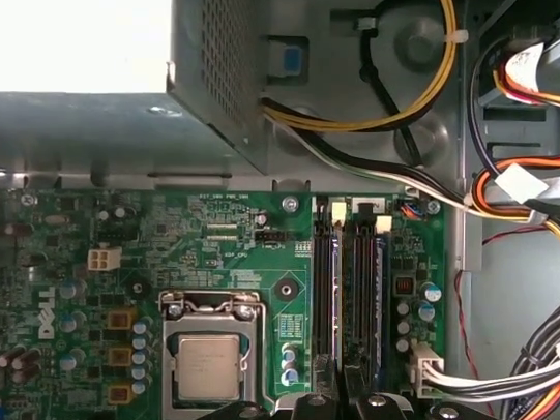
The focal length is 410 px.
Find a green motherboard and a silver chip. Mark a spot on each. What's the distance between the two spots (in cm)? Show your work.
Green motherboard: at (143, 310), depth ~ 20.5 cm
Silver chip: at (207, 357), depth ~ 20.1 cm
Gap in the image plane ~ 4.0 cm
Depth gap = 20.5 - 20.1 = 0.4 cm
Distance = sqrt(gap in the image plane**2 + depth gap**2) = sqrt(4.0**2 + 0.4**2) = 4.0 cm
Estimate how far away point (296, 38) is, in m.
0.218
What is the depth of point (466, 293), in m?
0.220
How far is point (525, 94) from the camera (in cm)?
15.1
